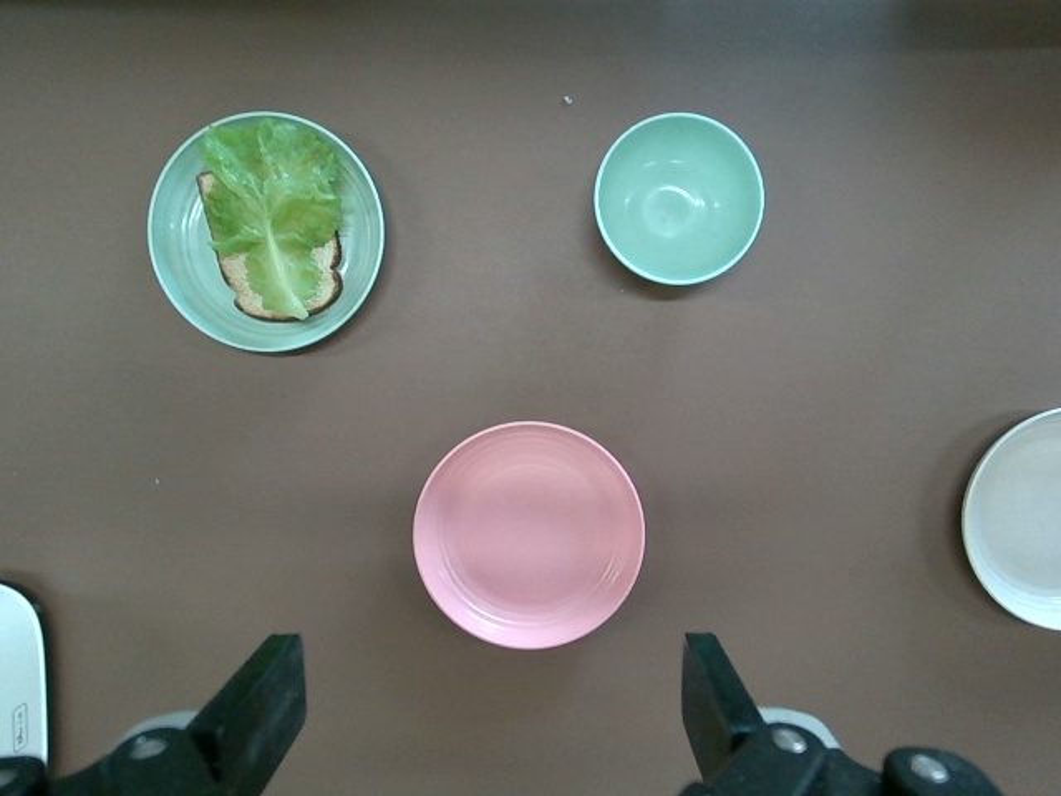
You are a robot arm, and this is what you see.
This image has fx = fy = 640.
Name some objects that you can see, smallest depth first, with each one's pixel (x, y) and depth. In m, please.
- green lettuce leaf: [274, 199], 0.528 m
- green bowl: [678, 199], 0.547 m
- bread slice: [327, 256], 0.547 m
- green plate: [186, 267], 0.552 m
- white plate: [1012, 506], 0.553 m
- pink plate: [529, 534], 0.574 m

